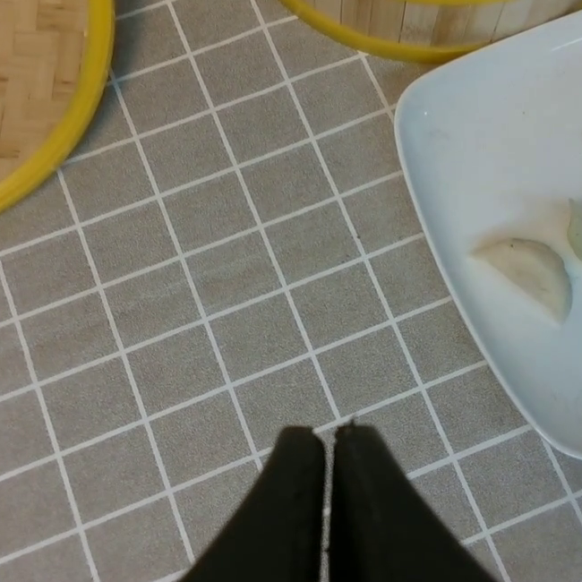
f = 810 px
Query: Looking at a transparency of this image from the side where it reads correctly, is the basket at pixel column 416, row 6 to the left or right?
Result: Right
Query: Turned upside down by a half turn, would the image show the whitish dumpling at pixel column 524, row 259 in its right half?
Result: No
